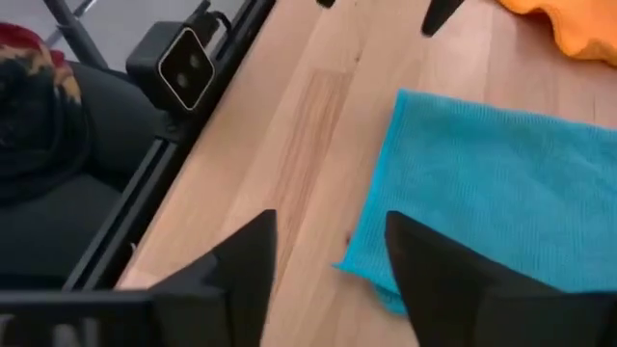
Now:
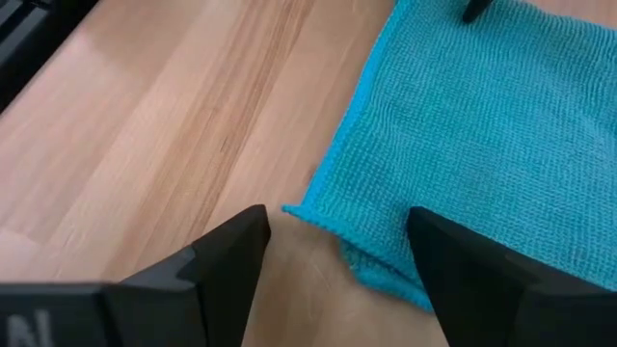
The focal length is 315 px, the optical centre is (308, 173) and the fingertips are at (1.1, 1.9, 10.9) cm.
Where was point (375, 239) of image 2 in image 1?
[392, 280]
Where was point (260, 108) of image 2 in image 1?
[309, 197]
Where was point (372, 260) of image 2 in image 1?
[394, 296]
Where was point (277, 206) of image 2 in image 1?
[324, 264]
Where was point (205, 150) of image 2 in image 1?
[278, 228]
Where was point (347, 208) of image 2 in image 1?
[373, 260]
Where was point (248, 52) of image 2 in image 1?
[298, 159]
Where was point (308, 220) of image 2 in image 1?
[345, 272]
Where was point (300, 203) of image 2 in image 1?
[341, 260]
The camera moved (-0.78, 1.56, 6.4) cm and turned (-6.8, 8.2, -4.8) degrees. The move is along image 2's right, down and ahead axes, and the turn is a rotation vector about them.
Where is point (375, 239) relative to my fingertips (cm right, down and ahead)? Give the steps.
Same point in image 1: (392, 280)
Lens distortion: small
With the camera's turn undone = (392, 280) rotated by (6.8, -8.2, 4.8) degrees = (336, 242)
Shift in x = 336 − 375 = -39 px
Pixels from centre = 336 − 308 = 28 px
Depth = (focal length × move right − pixels from centre × move ahead) ÷ shift = (315 × (-0.78) − 28 × 6.4) ÷ (-39) = (-245.7 − 179.2) ÷ (-39) = -424.9 ÷ (-39) = 10.9 cm
Right of the camera = (x − centre x) × depth ÷ focal length = (375 − 308) × 10.9 ÷ 315 = 2.3 cm
Down from the camera = (y − centre y) × depth ÷ focal length = (239 − 173) × 10.9 ÷ 315 = 2.3 cm
From the fingertips = (right, down, depth) − fingertips = (2.3, 2.3, 10.9) − (1.1, 1.9, 10.9) = (1.2, 0.4, 0.0) cm
Between the fingers? yes
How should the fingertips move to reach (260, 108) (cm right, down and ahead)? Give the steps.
Same point in image 1: (309, 197)
Lens distortion: small
With the camera's turn undone = (309, 197) rotated by (6.8, -8.2, 4.8) degrees = (263, 158)
Shift in y = 158 − 108 = 50 px
Pixels from centre = 158 − 173 = -15 px
Depth = (focal length × move down − pixels from centre × move ahead) ÷ shift = (315 × 1.56 − (-15) × 6.4) ÷ 50 = (491.4 − (-96)) ÷ 50 = 587.4 ÷ 50 = 11.7 cm
Right of the camera = (x − centre x) × depth ÷ focal length = (260 − 308) × 11.7 ÷ 315 = -1.8 cm
Down from the camera = (y − centre y) × depth ÷ focal length = (108 − 173) × 11.7 ÷ 315 = -2.4 cm
From the fingertips = (right, down, depth) − fingertips = (-1.8, -2.4, 11.7) − (1.1, 1.9, 10.9) = (-2.9, -4.3, 0.8) cm
Between the fingers? no
